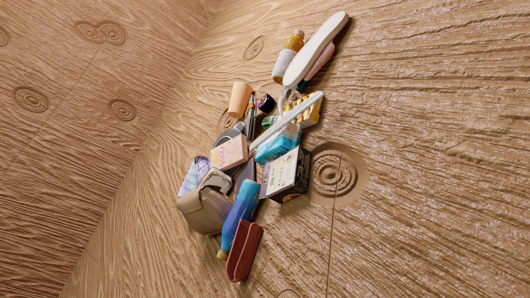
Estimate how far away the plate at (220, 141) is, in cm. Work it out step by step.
Endpoints: (234, 128), (230, 176)
Real size ≈ 16.5 cm
Size in pixels = √((234 - 230)² + (176 - 128)²) = 48 px
Focal length ≈ 380 px
Distance from the camera = focal length · real size / size in pixels = 380 · 16.5 / 48 = 130.6 cm
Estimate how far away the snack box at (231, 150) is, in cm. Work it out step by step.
Endpoints: (210, 163), (247, 146)
Real size ≈ 13.0 cm
Size in pixels = √((247 - 210)² + (163 - 146)²) = 41 px
Distance from the camera = focal length · real size / size in pixels = 380 · 13.0 / 41 = 120.5 cm
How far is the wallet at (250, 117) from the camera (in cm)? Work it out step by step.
Endpoints: (252, 94), (248, 140)
Real size ≈ 15.5 cm
Size in pixels = √((252 - 248)² + (140 - 94)²) = 46 px
Distance from the camera = focal length · real size / size in pixels = 380 · 15.5 / 46 = 128.0 cm
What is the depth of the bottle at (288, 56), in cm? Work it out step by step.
Endpoints: (301, 30), (274, 81)
Real size ≈ 18.7 cm
Size in pixels = √((301 - 274)² + (81 - 30)²) = 58 px
Distance from the camera = focal length · real size / size in pixels = 380 · 18.7 / 58 = 122.5 cm
